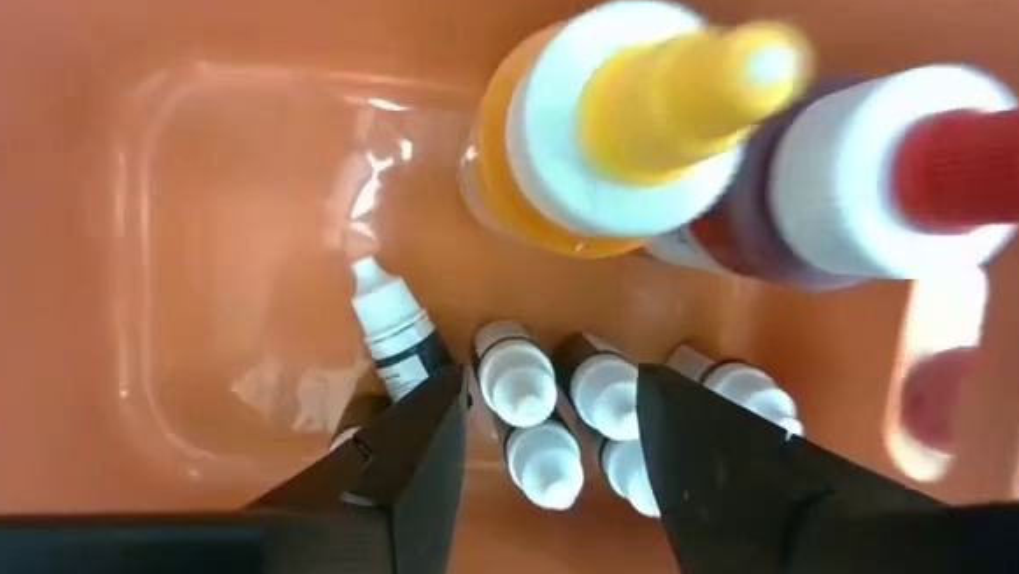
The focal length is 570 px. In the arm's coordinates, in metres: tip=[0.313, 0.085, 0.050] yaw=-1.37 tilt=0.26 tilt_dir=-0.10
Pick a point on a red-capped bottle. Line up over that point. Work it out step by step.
Red-capped bottle: at (863, 169)
Spot straight below the gripper: (549, 369)
Offset right in the image ≈ 0.031 m
Offset up in the image ≈ 0.039 m
Image right, in the arm's axes = (cos(yaw), sin(yaw)) = (cos(-1.37), sin(-1.37)) = (0.199, -0.980)
Image up, in the arm's axes = (-sin(yaw), cos(yaw)) = (0.980, 0.199)
Move = offset right × image right + offset up × image up = 0.031 × (0.199, -0.980) + 0.039 × (0.980, 0.199) = (0.044, -0.023) m
New position = tip + move = (0.313, 0.085) + (0.044, -0.023) = (0.357, 0.062) m
Distance to move = √(0.044² + (-0.023)²) = 0.050 m
Lined up to begin with (within 0.02 m)? 0.050 ≥ 0.02, so no
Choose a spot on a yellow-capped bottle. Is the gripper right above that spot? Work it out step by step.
Yellow-capped bottle: at (627, 114)
Spot straight below the gripper: (549, 369)
Offset right in the image ≈ -0.003 m
Offset up in the image ≈ 0.042 m
Image right, in the arm's axes = (cos(yaw), sin(yaw)) = (cos(-1.37), sin(-1.37)) = (0.199, -0.980)
Image up, in the arm's axes = (-sin(yaw), cos(yaw)) = (0.980, 0.199)
Move = offset right × image right + offset up × image up = -0.003 × (0.199, -0.980) + 0.042 × (0.980, 0.199) = (0.041, 0.011) m
New position = tip + move = (0.313, 0.085) + (0.041, 0.011) = (0.354, 0.096) m
Distance to move = √(0.041² + 0.011²) = 0.042 m
Lined up (within 0.02 m)? 0.042 ≥ 0.02, so no
